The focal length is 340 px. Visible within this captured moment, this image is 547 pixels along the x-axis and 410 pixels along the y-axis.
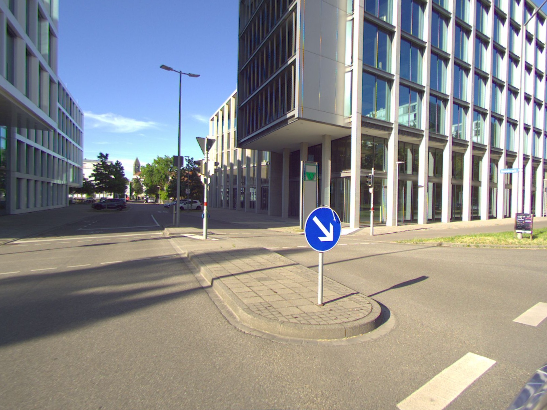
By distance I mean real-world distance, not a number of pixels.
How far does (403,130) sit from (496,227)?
9394mm

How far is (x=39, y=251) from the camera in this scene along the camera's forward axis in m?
10.4

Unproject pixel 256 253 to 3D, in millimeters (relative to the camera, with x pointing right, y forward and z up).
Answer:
(-442, 8877, -1207)

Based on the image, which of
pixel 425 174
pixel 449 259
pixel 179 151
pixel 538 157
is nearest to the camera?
pixel 449 259

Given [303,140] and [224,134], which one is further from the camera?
[224,134]

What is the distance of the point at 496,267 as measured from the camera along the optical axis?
27.3 ft

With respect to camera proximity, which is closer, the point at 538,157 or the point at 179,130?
the point at 179,130

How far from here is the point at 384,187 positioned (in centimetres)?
2750

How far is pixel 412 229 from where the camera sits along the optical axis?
71.0 ft

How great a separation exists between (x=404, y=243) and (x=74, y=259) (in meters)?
11.9

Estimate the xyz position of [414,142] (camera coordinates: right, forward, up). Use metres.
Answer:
(12.44, 29.82, 5.31)

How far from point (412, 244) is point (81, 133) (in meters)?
69.5

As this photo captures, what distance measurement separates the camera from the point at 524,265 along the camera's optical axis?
8.54 m

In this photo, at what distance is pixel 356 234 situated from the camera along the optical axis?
17.9m

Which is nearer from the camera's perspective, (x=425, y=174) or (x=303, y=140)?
(x=425, y=174)

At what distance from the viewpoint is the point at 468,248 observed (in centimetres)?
1253

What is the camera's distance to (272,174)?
37.6 m

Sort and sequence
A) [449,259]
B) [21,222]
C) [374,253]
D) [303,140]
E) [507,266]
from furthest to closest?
[303,140]
[21,222]
[374,253]
[449,259]
[507,266]

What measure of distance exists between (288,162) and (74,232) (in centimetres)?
2128

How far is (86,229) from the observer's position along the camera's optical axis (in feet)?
59.0

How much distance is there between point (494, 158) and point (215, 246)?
140 feet

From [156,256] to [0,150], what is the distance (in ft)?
92.2

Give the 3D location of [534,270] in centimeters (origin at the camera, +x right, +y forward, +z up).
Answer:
(607, 789, -147)
